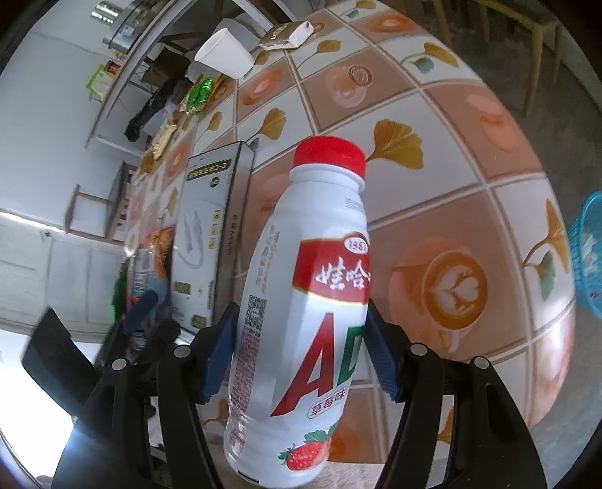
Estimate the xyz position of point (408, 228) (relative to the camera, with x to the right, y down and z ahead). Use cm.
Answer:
(6.7, -1.2, 12.9)

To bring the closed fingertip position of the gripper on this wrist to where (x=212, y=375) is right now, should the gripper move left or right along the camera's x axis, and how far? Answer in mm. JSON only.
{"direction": "left", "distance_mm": 33}

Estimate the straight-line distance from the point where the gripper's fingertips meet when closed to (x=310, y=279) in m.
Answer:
0.051

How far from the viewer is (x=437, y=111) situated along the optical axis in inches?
5.00

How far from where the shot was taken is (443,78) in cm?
12.7

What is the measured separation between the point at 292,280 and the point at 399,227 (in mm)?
83

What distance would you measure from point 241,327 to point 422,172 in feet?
0.455

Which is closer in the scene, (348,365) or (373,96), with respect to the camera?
(348,365)

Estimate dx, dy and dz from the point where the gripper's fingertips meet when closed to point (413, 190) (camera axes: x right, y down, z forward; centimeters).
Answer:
(7.2, -7.3, 0.2)

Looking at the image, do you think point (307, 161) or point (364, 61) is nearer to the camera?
point (307, 161)

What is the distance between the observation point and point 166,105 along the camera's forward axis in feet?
3.041

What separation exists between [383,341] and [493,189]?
0.114 metres

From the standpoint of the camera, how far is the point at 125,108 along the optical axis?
3.561ft

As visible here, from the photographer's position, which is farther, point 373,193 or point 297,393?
point 373,193

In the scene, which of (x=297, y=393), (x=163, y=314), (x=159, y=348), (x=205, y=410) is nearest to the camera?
(x=297, y=393)

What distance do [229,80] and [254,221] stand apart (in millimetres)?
320

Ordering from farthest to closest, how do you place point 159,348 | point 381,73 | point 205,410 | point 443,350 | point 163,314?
point 163,314
point 205,410
point 381,73
point 159,348
point 443,350

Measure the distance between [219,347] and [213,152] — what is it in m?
0.202

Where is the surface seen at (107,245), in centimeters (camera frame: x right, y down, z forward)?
(-164.7, -2.4, 148.6)

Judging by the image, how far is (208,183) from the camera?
8.12 inches

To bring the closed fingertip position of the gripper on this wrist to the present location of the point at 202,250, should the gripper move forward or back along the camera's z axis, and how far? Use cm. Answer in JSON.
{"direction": "forward", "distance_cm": 6.0}

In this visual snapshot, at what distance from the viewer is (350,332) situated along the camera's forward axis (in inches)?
3.49

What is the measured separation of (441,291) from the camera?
111 millimetres

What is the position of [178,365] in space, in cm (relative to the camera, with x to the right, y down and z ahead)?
(-4.2, 4.1, 6.6)

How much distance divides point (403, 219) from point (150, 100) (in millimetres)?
1610

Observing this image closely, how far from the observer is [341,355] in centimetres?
8.6

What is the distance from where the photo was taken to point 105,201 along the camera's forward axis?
3.861 ft
